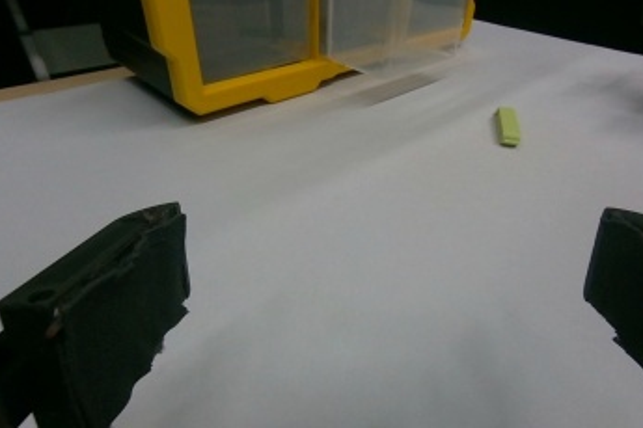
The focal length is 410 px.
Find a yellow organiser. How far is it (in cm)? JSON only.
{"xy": [232, 43], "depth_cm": 31.0}
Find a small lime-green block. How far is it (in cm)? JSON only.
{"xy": [506, 114], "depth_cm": 32.9}
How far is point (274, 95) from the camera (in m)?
0.345
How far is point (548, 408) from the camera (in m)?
0.144
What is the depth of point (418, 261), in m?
0.201
